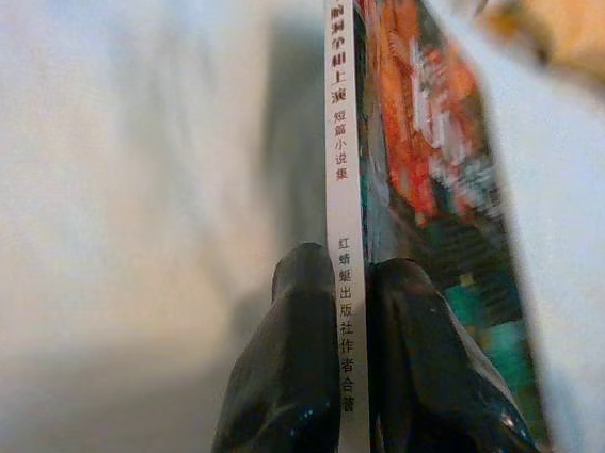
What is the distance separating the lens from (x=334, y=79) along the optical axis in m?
0.105

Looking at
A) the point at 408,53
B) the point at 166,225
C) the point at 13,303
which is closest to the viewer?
the point at 13,303

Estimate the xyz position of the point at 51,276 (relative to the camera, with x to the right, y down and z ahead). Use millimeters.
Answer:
(-62, 12, 108)

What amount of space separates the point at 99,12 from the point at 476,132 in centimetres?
16.7

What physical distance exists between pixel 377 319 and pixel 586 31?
367 millimetres

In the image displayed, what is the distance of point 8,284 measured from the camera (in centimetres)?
10.4

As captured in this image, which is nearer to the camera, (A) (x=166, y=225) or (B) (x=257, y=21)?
(A) (x=166, y=225)

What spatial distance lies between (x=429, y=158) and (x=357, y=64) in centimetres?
6.9

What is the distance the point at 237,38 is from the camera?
18.2 cm

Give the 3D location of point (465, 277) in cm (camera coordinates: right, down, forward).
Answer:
(6.3, 2.0, 16.6)

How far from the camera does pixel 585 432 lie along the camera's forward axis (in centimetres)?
19.6

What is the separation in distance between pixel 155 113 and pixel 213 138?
20 millimetres

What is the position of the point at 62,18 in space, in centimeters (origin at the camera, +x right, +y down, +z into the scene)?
(-7.9, -6.8, 14.6)

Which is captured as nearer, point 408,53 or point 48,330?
point 48,330

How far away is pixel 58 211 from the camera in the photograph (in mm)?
116

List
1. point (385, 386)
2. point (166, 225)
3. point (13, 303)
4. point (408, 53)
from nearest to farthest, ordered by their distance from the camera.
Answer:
1. point (385, 386)
2. point (13, 303)
3. point (166, 225)
4. point (408, 53)

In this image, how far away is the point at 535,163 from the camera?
26.5 cm

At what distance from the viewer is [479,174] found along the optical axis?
20.0 cm

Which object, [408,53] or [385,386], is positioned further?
[408,53]

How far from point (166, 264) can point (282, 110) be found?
0.082 m

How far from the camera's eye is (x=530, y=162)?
0.262 metres

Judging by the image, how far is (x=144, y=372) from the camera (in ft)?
0.355

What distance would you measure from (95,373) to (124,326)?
1.3cm
